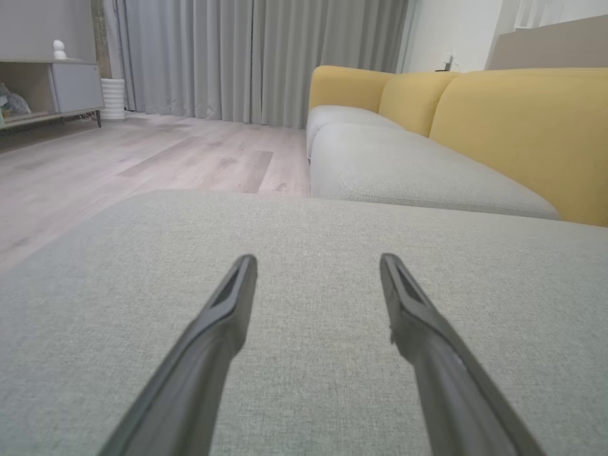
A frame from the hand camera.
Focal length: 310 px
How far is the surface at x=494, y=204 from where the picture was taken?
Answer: Approximately 667 millimetres.
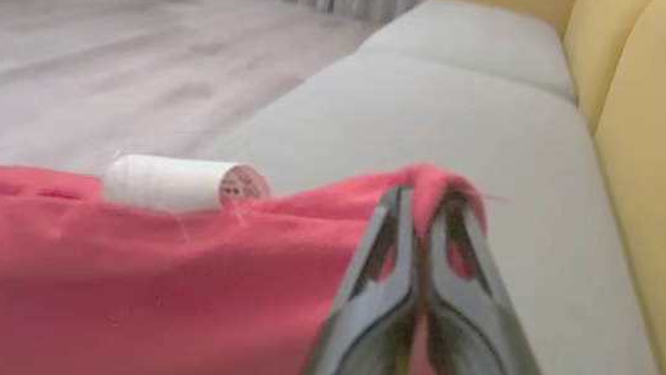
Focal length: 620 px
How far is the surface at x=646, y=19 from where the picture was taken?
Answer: Approximately 1109 millimetres.
